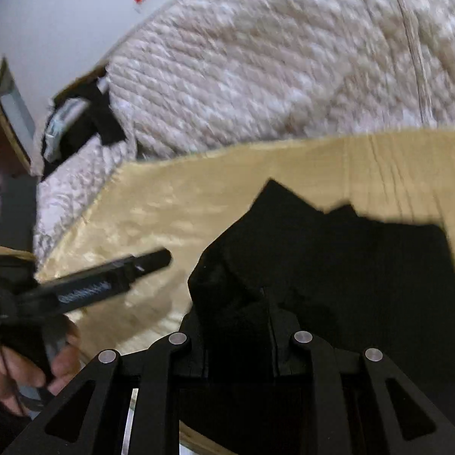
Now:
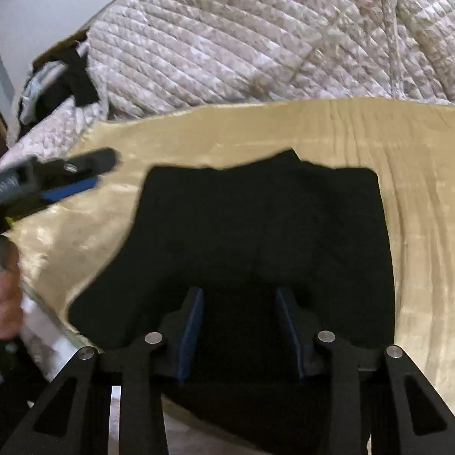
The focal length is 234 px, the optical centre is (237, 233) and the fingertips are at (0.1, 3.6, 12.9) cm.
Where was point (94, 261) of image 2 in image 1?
[145, 322]
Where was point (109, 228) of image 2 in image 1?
[157, 285]
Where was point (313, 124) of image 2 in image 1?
[358, 168]
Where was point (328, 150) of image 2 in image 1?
[380, 198]
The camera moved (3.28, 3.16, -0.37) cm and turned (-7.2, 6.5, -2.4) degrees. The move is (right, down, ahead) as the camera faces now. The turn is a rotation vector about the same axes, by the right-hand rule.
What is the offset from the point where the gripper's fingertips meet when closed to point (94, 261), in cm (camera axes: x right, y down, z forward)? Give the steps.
Same point in image 1: (145, 322)
Lens distortion: too large to triangulate
Depth by eye ≈ 21.9 cm
Right of the camera ≈ -15.6 cm
Down from the camera ≈ 3.0 cm
From the fingertips = (right, down, depth) - fingertips = (-15.6, 3.0, 21.9) - (0.1, 3.6, 12.9) = (-15.7, -0.6, 9.0) cm
Would the fingertips close on that exact spot? no
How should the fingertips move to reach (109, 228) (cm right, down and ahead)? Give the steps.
Same point in image 1: (157, 285)
Lens distortion: too large to triangulate
Depth by eye ≈ 25.1 cm
Right of the camera ≈ -15.3 cm
Down from the camera ≈ -0.6 cm
From the fingertips = (right, down, depth) - fingertips = (-15.3, -0.6, 25.1) - (0.1, 3.6, 12.9) = (-15.4, -4.2, 12.2) cm
Would the fingertips close on that exact spot? no
